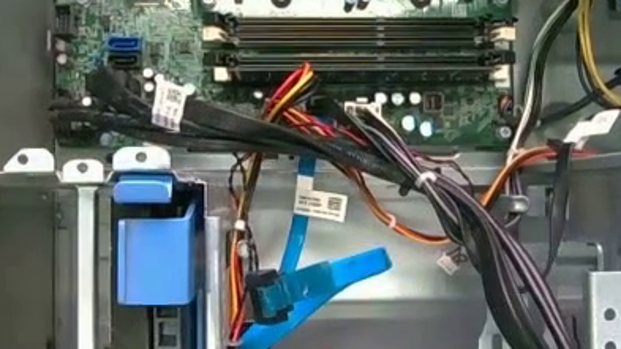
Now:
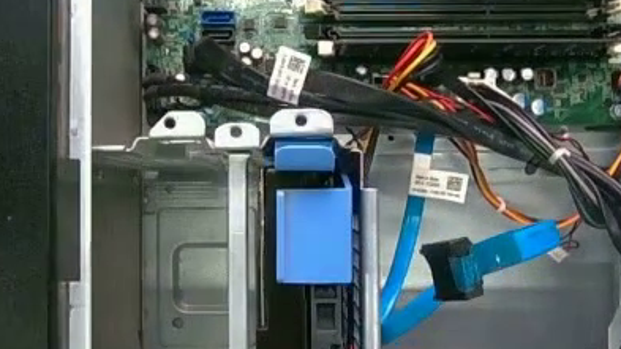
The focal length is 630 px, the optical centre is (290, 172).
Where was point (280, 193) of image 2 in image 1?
[122, 223]
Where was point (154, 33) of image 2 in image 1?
[62, 59]
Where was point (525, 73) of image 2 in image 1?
[413, 97]
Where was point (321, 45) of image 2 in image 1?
[217, 71]
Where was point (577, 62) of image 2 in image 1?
[466, 86]
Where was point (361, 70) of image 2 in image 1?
[257, 94]
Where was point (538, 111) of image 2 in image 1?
[426, 132]
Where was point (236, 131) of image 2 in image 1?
[82, 167]
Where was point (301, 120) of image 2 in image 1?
[141, 157]
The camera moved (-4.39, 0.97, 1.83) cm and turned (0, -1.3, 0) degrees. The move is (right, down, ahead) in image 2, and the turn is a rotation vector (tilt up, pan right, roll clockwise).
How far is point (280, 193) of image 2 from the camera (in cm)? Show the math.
In image 1: (122, 223)
Lens distortion: small
Without the rotation = (122, 223) rotated by (0, 1.3, 0) degrees = (137, 223)
Disparity in x = 137 − 280 = -143 px
Pixels from centre = 137 − 290 = -153 px
Depth = (focal length × move right − pixels from centre × move ahead) / disparity = (630 × (-4.39) − (-153) × 1.83) / (-143) = (-2765.7 − (-279.99)) / (-143) = -2485.71 / (-143) = 17.4 cm
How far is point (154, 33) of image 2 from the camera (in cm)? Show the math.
In image 1: (62, 59)
Lens distortion: small
Without the rotation = (62, 59) rotated by (0, 1.3, 0) degrees = (78, 60)
Disparity in x = 78 − 154 = -76 px
Pixels from centre = 78 − 290 = -212 px
Depth = (focal length × move right − pixels from centre × move ahead) / disparity = (630 × (-4.39) − (-212) × 1.83) / (-76) = (-2765.7 − (-387.96)) / (-76) = -2377.74 / (-76) = 31.3 cm
